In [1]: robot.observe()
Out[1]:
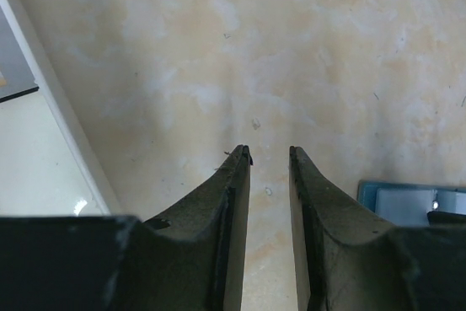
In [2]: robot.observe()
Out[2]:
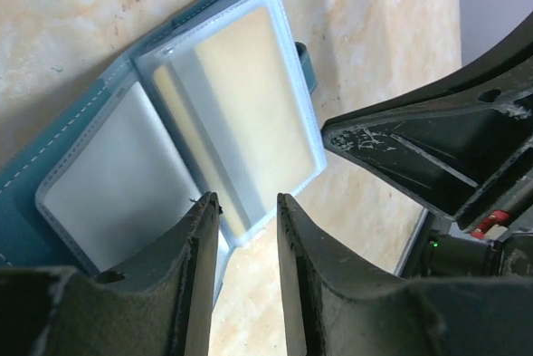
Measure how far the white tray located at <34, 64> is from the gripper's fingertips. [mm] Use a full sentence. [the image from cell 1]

The straight-line distance between the gripper tips and the white tray located at <34, 64> is 131 millimetres.

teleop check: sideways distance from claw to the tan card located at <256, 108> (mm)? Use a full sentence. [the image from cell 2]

Laterally, the tan card located at <256, 108> lies away from the gripper tips by 4 millimetres right.

